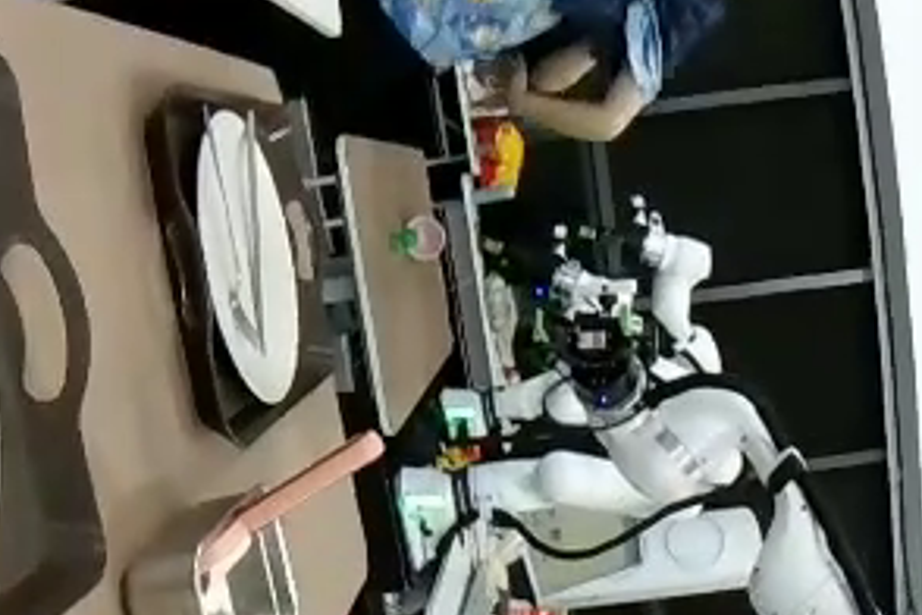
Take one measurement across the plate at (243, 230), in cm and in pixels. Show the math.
Real span ~ 25.8 cm
Edges: (223, 110), (272, 404)
Span in pixels = sqrt((272 - 223)**2 + (404 - 110)**2) = 298 px
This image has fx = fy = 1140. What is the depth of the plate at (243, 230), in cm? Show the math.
Distance from the camera = focal length * real span / span in pixels = 1140 * 25.8 / 298 = 98.7 cm
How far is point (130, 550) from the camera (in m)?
0.691
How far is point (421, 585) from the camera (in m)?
2.374
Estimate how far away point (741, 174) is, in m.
4.765
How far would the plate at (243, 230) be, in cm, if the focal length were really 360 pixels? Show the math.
Distance from the camera = focal length * real span / span in pixels = 360 * 25.8 / 298 = 31.2 cm
